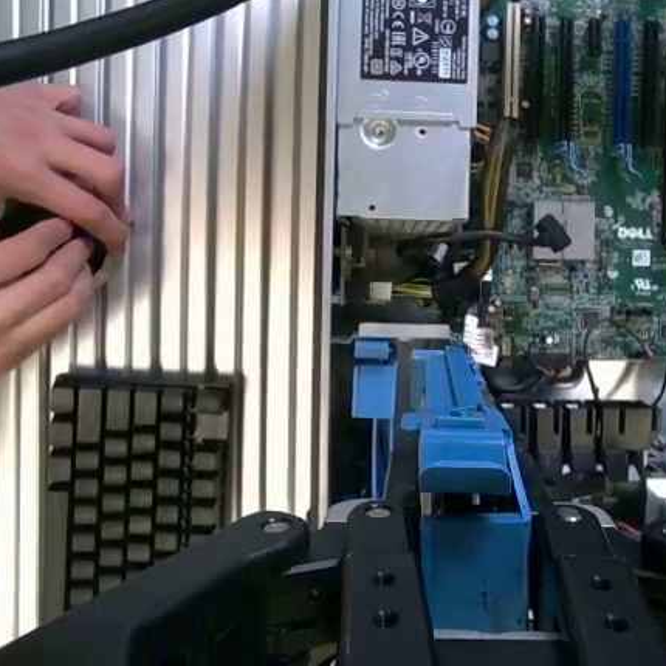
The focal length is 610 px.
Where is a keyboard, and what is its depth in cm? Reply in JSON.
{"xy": [137, 480], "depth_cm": 42.3}
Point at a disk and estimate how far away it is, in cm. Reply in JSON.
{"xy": [465, 465], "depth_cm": 11.9}
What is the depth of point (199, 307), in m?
0.455
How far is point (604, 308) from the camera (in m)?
0.448
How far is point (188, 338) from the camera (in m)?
0.455
